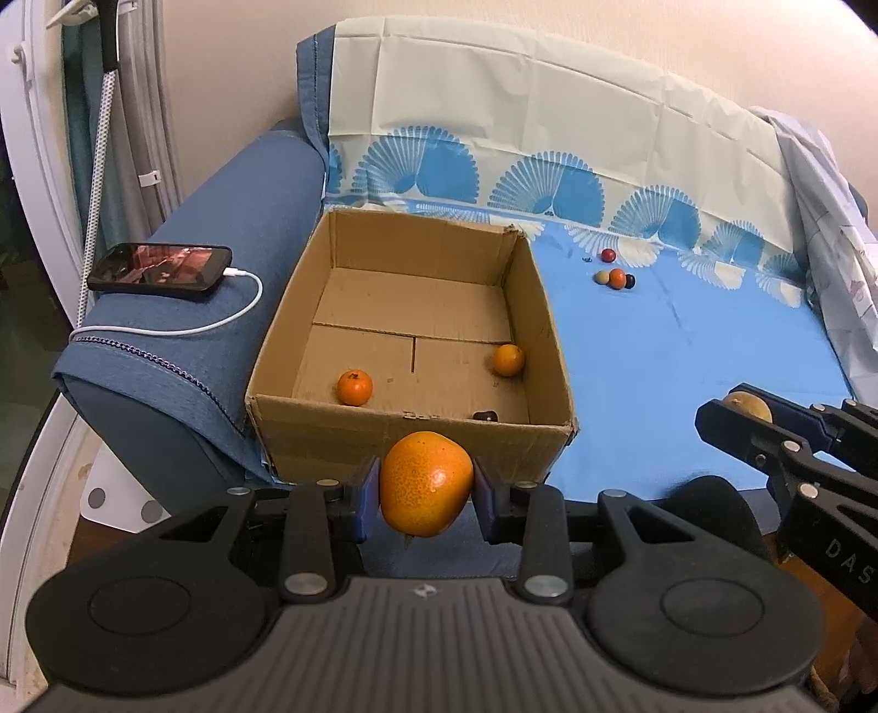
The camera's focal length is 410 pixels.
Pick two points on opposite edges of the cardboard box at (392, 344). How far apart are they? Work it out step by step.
Physical size ≈ 29.5 cm
Opposite edges: (262, 345), (558, 344)
Size in the image = √((558 − 262)² + (345 − 344)²) = 296 px
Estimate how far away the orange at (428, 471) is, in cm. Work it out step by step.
Physical size ≈ 3.5 cm
Opposite edges: (399, 531), (446, 437)
Size in the image = √((446 − 399)² + (531 − 437)²) = 105 px
Depth = focal length × physical size / size in the image = 410 × 3.5 / 105 = 13.7 cm
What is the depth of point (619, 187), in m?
0.809
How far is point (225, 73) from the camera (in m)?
0.735
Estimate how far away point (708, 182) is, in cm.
77.9
